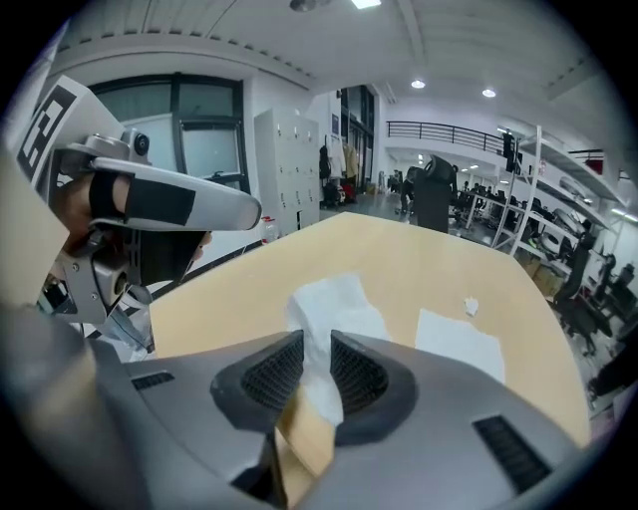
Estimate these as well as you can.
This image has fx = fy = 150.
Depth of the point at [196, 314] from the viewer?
Its depth is about 25 cm.
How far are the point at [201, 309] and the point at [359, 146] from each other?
~538 cm
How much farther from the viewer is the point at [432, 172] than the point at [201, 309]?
Around 41 cm, I think.
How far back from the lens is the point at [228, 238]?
Close to 180 cm.
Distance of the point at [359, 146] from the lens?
397 cm or so.
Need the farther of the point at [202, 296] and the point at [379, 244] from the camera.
That would be the point at [379, 244].
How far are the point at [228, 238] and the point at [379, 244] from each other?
Straight line: 191 cm.
